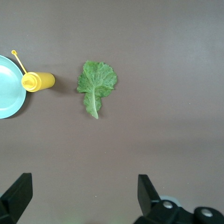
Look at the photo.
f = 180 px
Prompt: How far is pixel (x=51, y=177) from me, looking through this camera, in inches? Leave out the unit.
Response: 24.3

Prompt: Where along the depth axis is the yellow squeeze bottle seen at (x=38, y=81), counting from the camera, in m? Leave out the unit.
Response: 0.418

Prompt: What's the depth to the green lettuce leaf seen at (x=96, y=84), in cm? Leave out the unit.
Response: 54.9

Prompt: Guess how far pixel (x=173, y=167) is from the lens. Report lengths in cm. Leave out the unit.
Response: 62.9

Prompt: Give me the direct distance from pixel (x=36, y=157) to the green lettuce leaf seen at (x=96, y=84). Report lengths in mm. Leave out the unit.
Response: 324

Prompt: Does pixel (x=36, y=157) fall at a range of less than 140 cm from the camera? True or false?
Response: true

